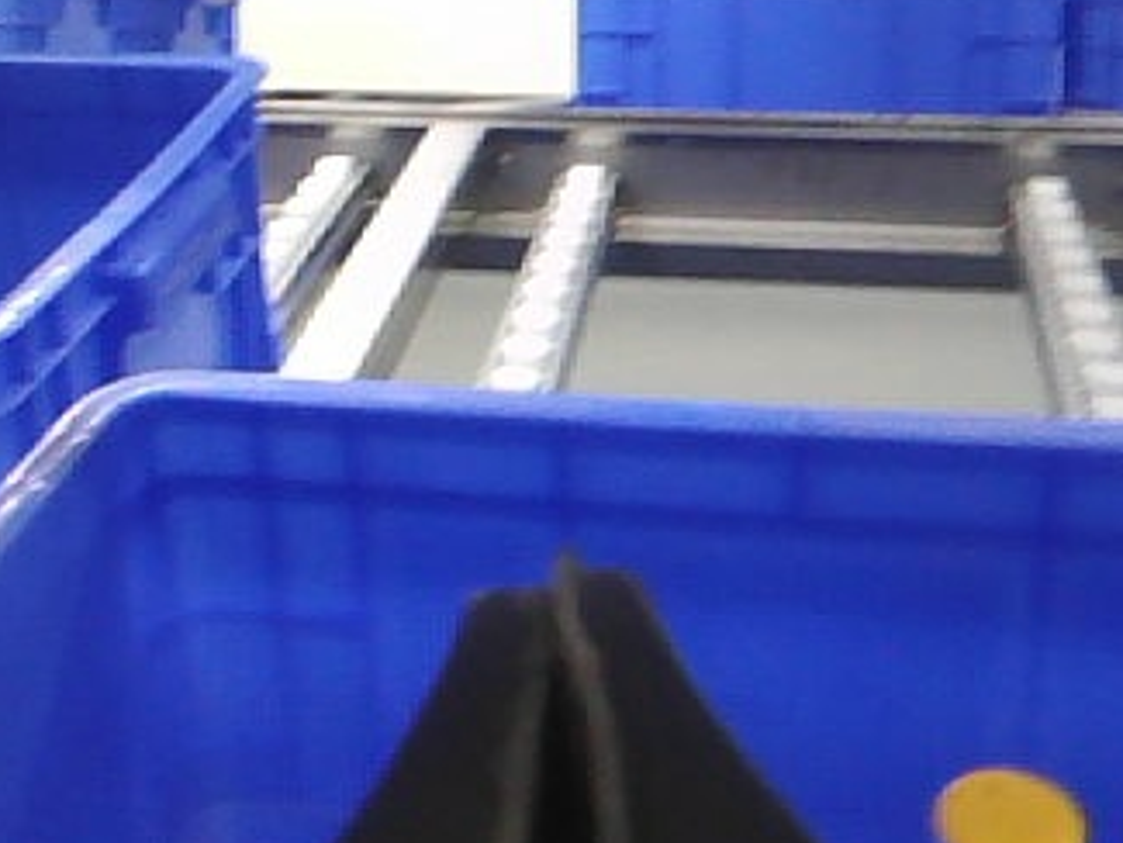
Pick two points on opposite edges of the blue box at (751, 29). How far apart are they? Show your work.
Real size ≈ 41.8 cm
Opposite edges: (578, 29), (1062, 29)
Size in the image = 1062 - 578 = 484 px
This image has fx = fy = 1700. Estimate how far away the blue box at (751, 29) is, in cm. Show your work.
Depth = focal length × real size / size in the image = 1700 × 41.8 / 484 = 146.8 cm
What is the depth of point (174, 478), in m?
0.525
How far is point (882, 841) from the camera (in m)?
0.534
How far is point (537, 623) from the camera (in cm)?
10.5
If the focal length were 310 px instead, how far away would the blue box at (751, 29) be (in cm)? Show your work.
Depth = focal length × real size / size in the image = 310 × 41.8 / 484 = 26.8 cm
